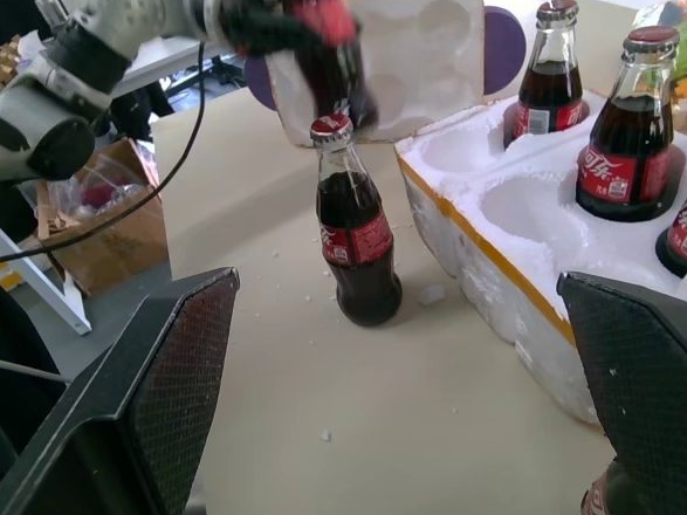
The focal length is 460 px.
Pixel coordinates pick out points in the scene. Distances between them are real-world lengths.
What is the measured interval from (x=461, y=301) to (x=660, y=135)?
182 millimetres

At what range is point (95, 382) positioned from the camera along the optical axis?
60mm

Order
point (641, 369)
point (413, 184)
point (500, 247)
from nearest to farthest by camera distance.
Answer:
point (641, 369) → point (500, 247) → point (413, 184)

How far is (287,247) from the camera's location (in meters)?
0.49

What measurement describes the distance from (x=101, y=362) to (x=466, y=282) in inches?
13.33

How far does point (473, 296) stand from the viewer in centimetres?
37.3

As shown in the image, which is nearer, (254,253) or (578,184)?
(578,184)

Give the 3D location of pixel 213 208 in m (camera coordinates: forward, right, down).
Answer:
(0.568, -0.161, -0.060)

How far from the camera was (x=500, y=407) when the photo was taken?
321 mm

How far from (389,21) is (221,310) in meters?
0.49

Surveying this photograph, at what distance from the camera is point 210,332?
8.2 centimetres

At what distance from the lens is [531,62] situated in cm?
36.6

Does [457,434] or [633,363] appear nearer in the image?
[633,363]

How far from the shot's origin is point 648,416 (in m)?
0.07

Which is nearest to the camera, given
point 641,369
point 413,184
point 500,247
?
point 641,369

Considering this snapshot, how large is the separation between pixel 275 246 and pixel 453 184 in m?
0.21

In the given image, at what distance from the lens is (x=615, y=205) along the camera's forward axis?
0.32m

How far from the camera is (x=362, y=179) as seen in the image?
1.054ft

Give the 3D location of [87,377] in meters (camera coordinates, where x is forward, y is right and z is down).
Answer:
(0.061, -0.035, 0.016)

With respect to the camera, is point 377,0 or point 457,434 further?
point 377,0

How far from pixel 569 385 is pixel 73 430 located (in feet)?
0.92

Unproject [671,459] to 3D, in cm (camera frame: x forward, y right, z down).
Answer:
(6.7, 4.7, 2.9)

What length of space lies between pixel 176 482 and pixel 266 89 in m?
0.61
